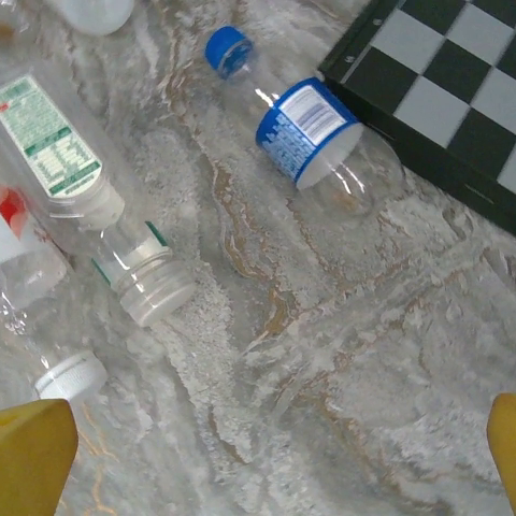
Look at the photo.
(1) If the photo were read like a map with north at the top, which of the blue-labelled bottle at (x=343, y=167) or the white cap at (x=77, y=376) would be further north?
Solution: The blue-labelled bottle.
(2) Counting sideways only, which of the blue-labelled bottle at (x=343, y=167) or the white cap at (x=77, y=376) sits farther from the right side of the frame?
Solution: The white cap.
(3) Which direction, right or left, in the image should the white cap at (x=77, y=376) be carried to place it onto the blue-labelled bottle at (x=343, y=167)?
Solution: Right.
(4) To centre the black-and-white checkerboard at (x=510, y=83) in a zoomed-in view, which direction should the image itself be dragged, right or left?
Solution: Left.
